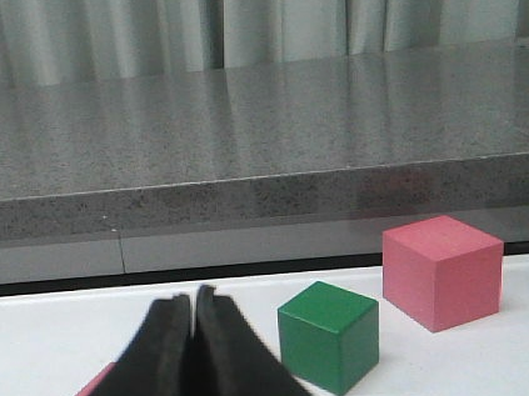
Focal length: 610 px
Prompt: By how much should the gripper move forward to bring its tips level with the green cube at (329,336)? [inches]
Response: 9 in forward.

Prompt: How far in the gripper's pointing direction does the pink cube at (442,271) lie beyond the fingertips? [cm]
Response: Approx. 29 cm.

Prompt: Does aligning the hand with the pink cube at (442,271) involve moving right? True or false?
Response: True

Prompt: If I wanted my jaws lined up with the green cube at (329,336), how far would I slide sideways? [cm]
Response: 9 cm right or so.

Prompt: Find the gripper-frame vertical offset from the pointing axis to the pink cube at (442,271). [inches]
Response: Shift 5 in down.

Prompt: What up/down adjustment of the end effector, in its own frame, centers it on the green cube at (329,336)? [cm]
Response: Go 14 cm down.

